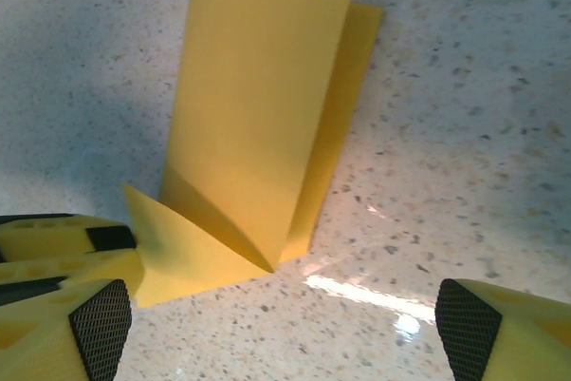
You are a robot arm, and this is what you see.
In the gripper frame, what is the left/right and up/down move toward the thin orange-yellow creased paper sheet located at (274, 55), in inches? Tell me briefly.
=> The gripper should go 0.1 inches left and 1.8 inches up.
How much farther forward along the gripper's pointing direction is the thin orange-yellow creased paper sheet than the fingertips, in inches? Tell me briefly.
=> Approx. 2.9 inches.
